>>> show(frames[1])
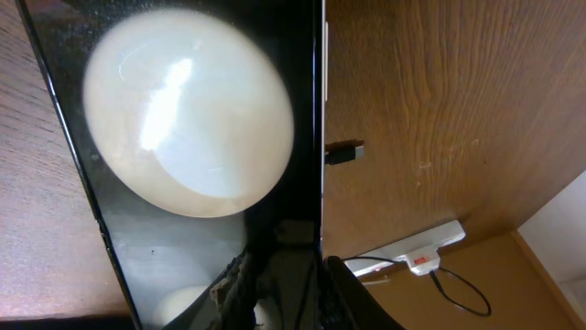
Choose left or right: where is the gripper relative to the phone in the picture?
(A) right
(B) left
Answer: (A)
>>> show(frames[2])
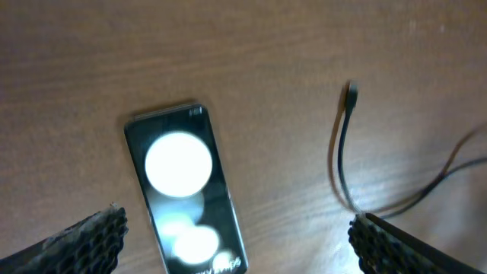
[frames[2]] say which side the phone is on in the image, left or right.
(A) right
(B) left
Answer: (B)
